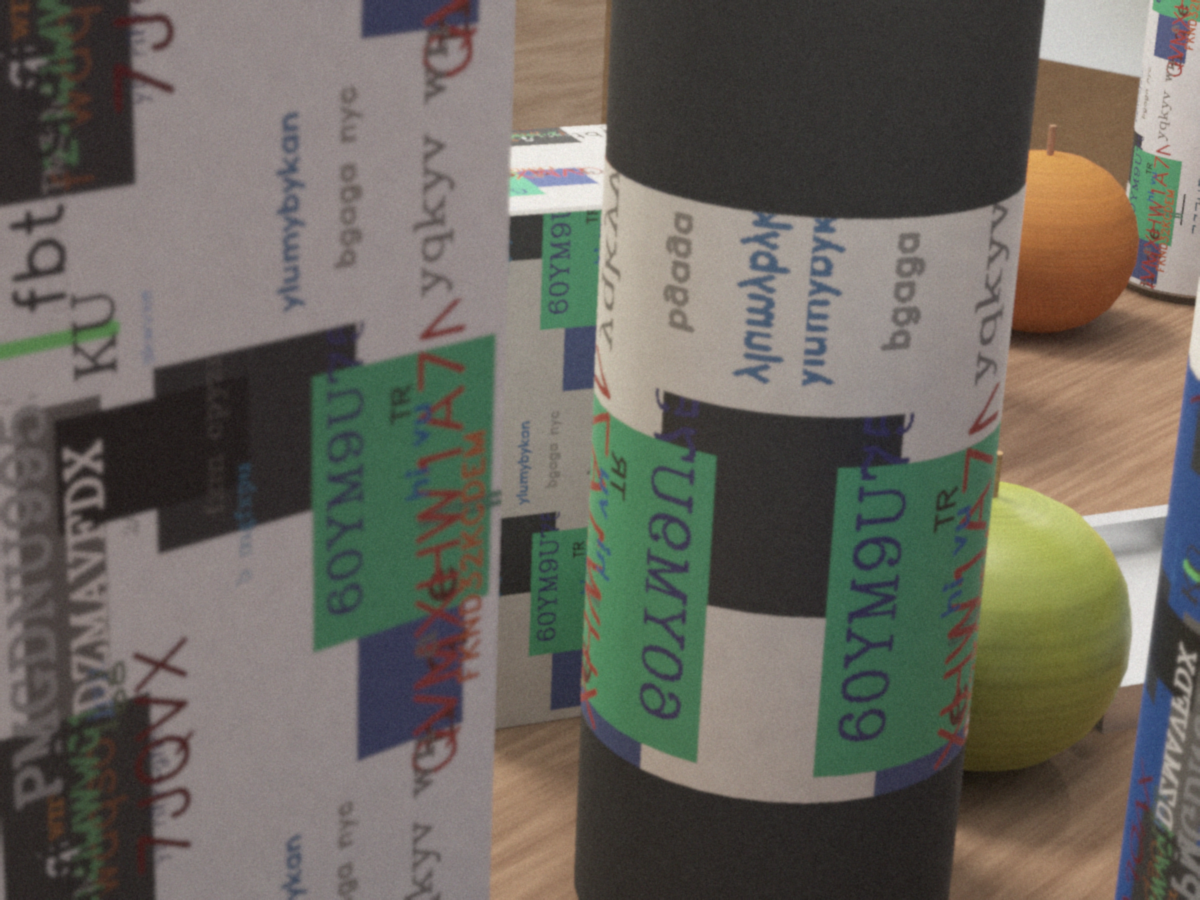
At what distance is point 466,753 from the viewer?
0.303 meters

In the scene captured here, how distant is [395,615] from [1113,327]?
1.969 feet

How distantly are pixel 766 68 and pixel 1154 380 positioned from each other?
432 mm

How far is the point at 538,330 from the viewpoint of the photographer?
1.690 ft

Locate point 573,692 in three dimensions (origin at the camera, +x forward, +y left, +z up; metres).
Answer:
(0.551, 0.006, -0.055)

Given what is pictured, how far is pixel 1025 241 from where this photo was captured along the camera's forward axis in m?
0.804

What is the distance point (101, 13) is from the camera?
236mm

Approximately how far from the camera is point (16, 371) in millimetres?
241

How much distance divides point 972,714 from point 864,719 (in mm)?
79

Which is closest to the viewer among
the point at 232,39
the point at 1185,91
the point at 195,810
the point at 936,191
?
the point at 232,39

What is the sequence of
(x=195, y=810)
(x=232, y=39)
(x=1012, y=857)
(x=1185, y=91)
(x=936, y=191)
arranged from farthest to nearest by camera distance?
(x=1185, y=91)
(x=1012, y=857)
(x=936, y=191)
(x=195, y=810)
(x=232, y=39)

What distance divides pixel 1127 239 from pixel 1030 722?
1.118ft

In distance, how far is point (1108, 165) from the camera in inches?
187.11

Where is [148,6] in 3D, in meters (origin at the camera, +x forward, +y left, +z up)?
(0.239, 0.045, 0.044)

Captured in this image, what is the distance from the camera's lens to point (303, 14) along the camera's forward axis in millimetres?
253

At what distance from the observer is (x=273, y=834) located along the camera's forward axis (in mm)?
284

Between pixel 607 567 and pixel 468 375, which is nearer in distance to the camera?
pixel 468 375

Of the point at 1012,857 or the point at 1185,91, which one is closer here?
the point at 1012,857

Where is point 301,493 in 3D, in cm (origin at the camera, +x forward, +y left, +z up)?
(27.2, 3.4, -0.5)

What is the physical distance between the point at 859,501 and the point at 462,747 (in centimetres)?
13.7

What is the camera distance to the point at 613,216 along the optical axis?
42.8cm

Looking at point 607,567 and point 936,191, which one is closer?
point 936,191

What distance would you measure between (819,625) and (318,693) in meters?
0.162
